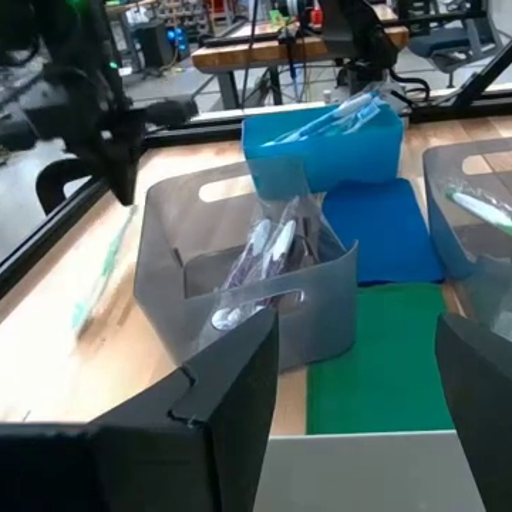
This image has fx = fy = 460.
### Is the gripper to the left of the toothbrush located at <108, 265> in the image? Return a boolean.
false

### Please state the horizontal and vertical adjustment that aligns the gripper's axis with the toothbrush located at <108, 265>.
8.7 inches to the left and 4.1 inches down

